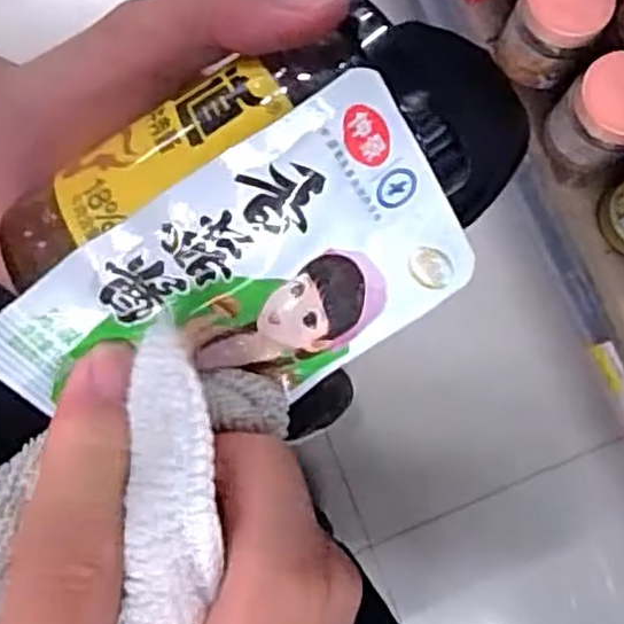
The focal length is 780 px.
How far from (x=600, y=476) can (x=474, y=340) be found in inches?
8.20

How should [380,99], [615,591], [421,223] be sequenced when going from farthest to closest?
[615,591]
[421,223]
[380,99]

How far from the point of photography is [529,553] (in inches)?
34.48

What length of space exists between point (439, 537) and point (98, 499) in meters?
0.76

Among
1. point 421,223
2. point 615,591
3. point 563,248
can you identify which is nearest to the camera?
point 421,223

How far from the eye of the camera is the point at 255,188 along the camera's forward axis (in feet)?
0.52

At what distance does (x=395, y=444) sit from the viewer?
90.3 cm

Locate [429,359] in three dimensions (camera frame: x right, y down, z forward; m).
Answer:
(0.138, 0.054, 0.922)

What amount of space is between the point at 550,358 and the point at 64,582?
0.81 meters

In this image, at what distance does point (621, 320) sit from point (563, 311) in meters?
0.19

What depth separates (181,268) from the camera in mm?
163

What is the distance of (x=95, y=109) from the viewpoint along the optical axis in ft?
0.61

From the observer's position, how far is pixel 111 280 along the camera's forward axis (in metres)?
0.16

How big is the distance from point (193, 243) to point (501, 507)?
2.597 ft

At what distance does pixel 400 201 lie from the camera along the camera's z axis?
0.561 ft

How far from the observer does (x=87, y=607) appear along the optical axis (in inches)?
5.67

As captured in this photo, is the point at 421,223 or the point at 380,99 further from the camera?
the point at 421,223

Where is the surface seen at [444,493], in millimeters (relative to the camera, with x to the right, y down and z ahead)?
(145, 196, 879)

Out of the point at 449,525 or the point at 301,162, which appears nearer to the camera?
the point at 301,162

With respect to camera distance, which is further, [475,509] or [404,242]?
[475,509]

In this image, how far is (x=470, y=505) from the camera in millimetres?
878

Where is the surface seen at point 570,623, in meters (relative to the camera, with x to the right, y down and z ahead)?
(0.269, 0.320, 0.850)

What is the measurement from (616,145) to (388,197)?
52.6 cm
